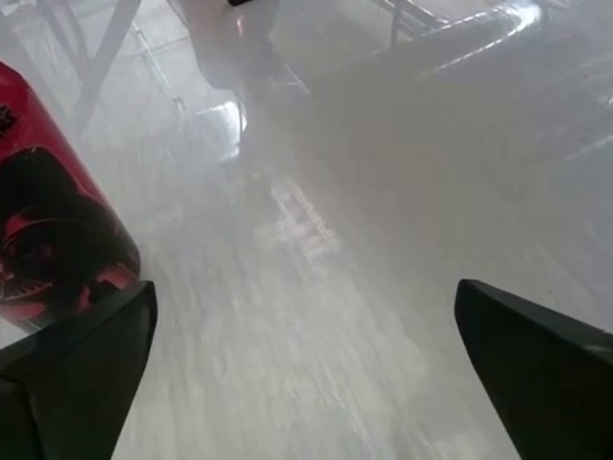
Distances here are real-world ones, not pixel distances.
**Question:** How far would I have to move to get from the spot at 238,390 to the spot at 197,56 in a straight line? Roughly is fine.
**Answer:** About 27 centimeters

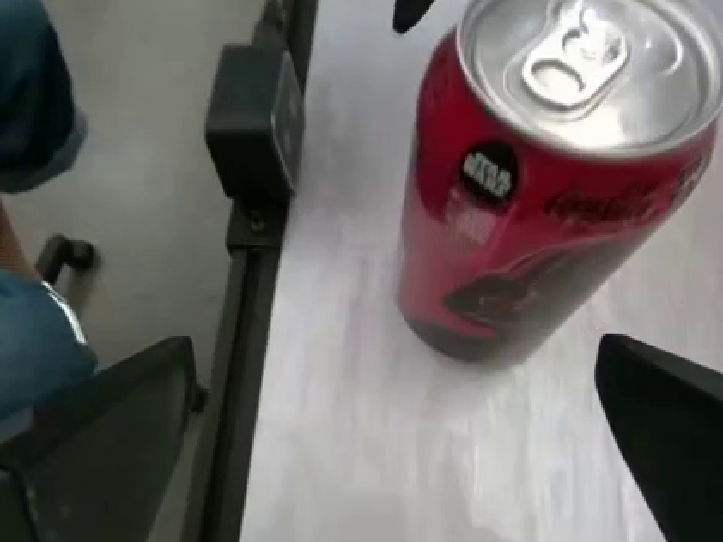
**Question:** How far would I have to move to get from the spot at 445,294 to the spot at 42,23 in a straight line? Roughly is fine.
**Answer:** About 55 centimeters

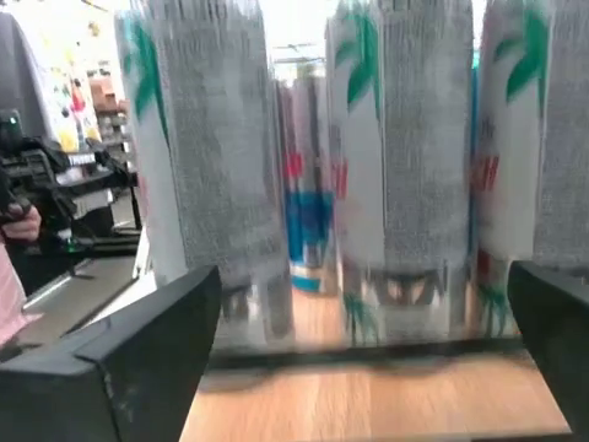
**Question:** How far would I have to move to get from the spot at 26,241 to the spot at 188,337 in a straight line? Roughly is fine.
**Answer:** About 79 centimeters

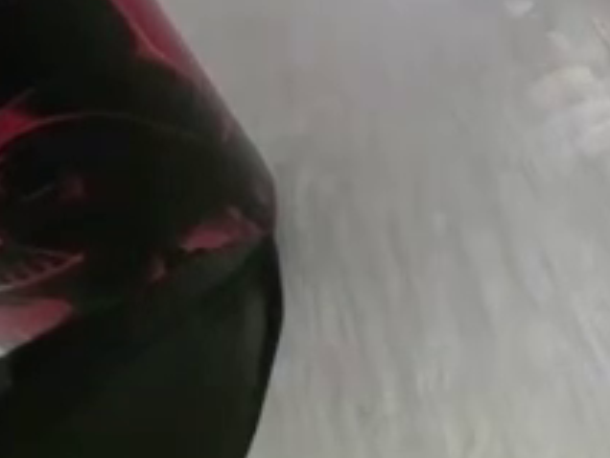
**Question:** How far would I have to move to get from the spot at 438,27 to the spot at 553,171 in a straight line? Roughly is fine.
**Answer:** About 6 centimeters

